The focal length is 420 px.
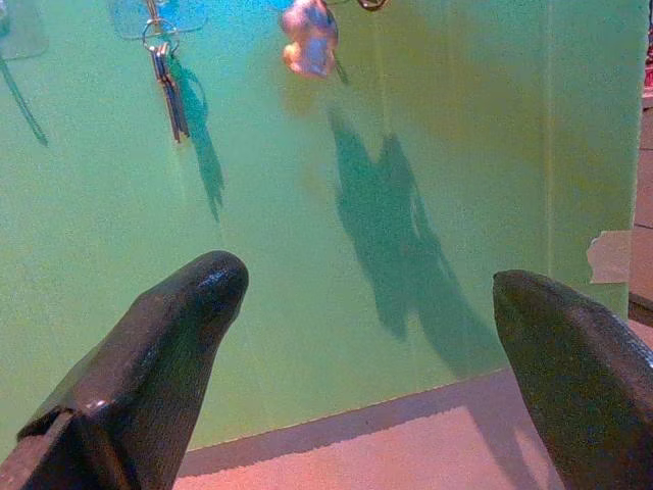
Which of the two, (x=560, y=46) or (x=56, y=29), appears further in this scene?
(x=560, y=46)

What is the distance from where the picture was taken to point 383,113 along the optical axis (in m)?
0.269

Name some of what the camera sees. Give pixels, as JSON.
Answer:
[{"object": "pale fob", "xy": [310, 35]}]

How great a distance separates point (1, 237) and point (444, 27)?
0.298 metres

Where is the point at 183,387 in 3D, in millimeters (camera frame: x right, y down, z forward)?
(-26, 25, 73)

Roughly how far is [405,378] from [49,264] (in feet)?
0.856

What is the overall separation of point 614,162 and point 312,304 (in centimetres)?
24.8

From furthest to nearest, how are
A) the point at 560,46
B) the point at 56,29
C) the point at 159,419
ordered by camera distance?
1. the point at 560,46
2. the point at 56,29
3. the point at 159,419

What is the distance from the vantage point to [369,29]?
254 millimetres

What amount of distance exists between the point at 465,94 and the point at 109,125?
0.223 meters

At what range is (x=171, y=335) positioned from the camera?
6.8 cm

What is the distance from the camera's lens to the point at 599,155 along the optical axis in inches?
12.03

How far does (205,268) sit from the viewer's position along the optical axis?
8.8cm

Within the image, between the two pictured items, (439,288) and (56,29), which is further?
(439,288)

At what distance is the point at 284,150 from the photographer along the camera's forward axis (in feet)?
0.866

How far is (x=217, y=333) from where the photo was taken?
9.0cm

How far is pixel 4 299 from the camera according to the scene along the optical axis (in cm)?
25.3

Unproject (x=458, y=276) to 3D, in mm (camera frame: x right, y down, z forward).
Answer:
(96, 25, 312)
